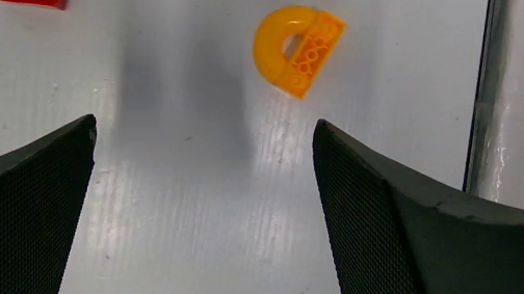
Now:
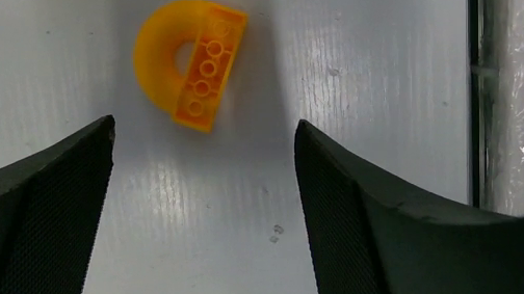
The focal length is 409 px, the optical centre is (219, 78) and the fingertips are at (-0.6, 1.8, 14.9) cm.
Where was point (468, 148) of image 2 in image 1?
[466, 154]
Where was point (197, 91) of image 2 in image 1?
[299, 70]
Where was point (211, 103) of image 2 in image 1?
[307, 80]
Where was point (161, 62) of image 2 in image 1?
[273, 46]
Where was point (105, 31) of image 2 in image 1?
[238, 15]
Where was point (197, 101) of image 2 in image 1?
[298, 77]
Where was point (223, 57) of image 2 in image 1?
[322, 50]
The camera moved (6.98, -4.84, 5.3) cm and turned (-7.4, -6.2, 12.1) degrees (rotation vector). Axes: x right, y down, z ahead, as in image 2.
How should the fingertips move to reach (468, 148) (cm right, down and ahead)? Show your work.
Same point in image 1: (466, 154)
Lens distortion: small
With the camera's turn undone = (466, 154) rotated by (7.4, 6.2, -12.1) degrees = (534, 43)
Disparity in y = 43 − 148 = -105 px
Pixels from centre = 43 − 78 = -35 px
Depth = (focal length × move down − pixels from centre × move ahead) ÷ disparity = (409 × (-4.84) − (-35) × 5.3) ÷ (-105) = (-1979.56 − (-185.5)) ÷ (-105) = -1794.06 ÷ (-105) = 17.1 cm
Right of the camera ≈ 10.6 cm
Down from the camera ≈ 2.9 cm
Offset = (right, down, depth) − fingertips = (10.6, 2.9, 17.1) − (-0.6, 1.8, 14.9) = (11.2, 1.1, 2.2) cm
Would closing now pinch that exact spot? no
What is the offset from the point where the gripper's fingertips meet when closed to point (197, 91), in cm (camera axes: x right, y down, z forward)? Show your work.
Same point in image 1: (299, 70)
Lens distortion: small
With the camera's turn undone = (299, 70) rotated by (7.4, 6.2, -12.1) degrees = (338, -6)
Disparity in x = 338 − 197 = 141 px
Pixels from centre = 338 − 219 = 119 px
Depth = (focal length × move right − pixels from centre × move ahead) ÷ disparity = (409 × 6.98 − 119 × 5.3) ÷ 141 = (2854.82 − 630.7) ÷ 141 = 2224.12 ÷ 141 = 15.8 cm
Right of the camera = (x − centre x) × depth ÷ focal length = (197 − 219) × 15.8 ÷ 409 = -0.8 cm
Down from the camera = (y − centre y) × depth ÷ focal length = (91 − 78) × 15.8 ÷ 409 = 0.5 cm
Offset = (right, down, depth) − fingertips = (-0.8, 0.5, 15.8) − (-0.6, 1.8, 14.9) = (-0.2, -1.3, 0.9) cm
Would closing now pinch that exact spot? maybe
